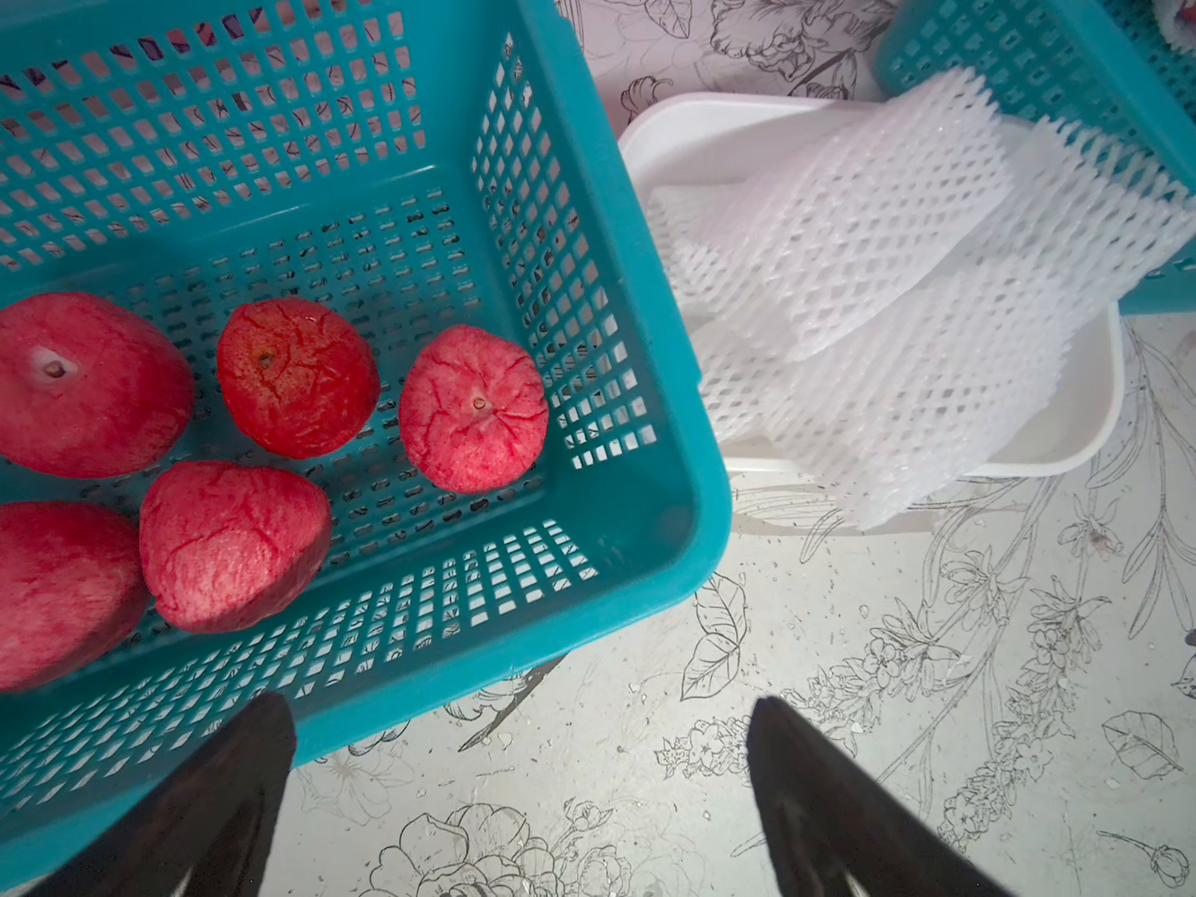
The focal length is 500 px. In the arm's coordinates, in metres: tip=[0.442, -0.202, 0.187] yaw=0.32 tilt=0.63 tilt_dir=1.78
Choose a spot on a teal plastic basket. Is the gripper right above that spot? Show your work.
Teal plastic basket: pixel (190, 157)
Going straight down, the gripper lands at: (506, 644)
Gap right in the picture ≈ -0.143 m
Gap up in the picture ≈ 0.194 m
Picture right, in the arm's axes = (cos(yaw), sin(yaw)) = (cos(0.32), sin(0.32)) = (0.949, 0.315)
Picture up, in the arm's axes = (-sin(yaw), cos(yaw)) = (-0.315, 0.949)
Move = gap right × picture right + gap up × picture up = -0.143 × (0.949, 0.315) + 0.194 × (-0.315, 0.949) = (-0.197, 0.139) m
Target = tip + move = (0.442, -0.202) + (-0.197, 0.139) = (0.245, -0.063) m
Distance to move = √((-0.197)² + 0.139²) = 0.241 m
Lined up (within 0.02 m)? 0.241 ≥ 0.02, so no
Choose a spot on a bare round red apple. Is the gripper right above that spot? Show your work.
Bare round red apple: pixel (16, 593)
Going straight down, the gripper lands at: (506, 644)
Gap right in the picture ≈ -0.176 m
Gap up in the picture ≈ 0.013 m
Picture right, in the arm's axes = (cos(yaw), sin(yaw)) = (cos(0.32), sin(0.32)) = (0.949, 0.315)
Picture up, in the arm's axes = (-sin(yaw), cos(yaw)) = (-0.315, 0.949)
Move = gap right × picture right + gap up × picture up = -0.176 × (0.949, 0.315) + 0.013 × (-0.315, 0.949) = (-0.171, -0.043) m
Target = tip + move = (0.442, -0.202) + (-0.171, -0.043) = (0.271, -0.245) m
Distance to move = √((-0.171)² + (-0.043)²) = 0.176 m
Lined up (within 0.02 m)? 0.176 ≥ 0.02, so no
